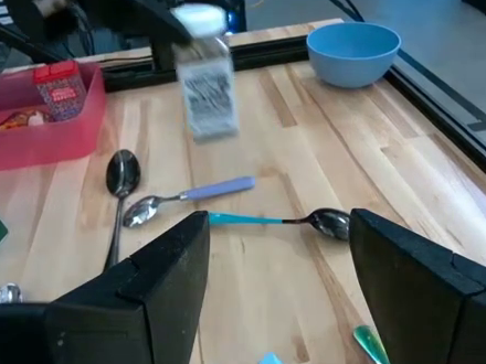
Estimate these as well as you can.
Exchanging the teal-handled spoon at <329, 220> with the teal handle at <219, 218>, does the teal handle at <219, 218> travel toward the image's left or right side? Return JSON.
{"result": "right"}
To move the view from the black-bowled spoon at <124, 172> over to the blue handle at <241, 183>, should the frame pan right or left? Return JSON.
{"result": "right"}
Would a small pan to the left move the black-bowled spoon at <124, 172> closer to the edge of the picture? Return JSON.
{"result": "no"}
If a vertical line is drawn on the image halfway between the blue handle at <241, 183> and the teal-handled spoon at <329, 220>, is the blue handle at <241, 183> to its left or right? Return JSON.
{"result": "left"}
To bring the camera into contact with one of the blue handle at <241, 183> or the jar, which needs more travel? Return JSON.
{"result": "the blue handle"}
Which is safer from a crop that removes the top part of the photo, the blue handle at <241, 183> or the jar? Return JSON.
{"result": "the blue handle"}
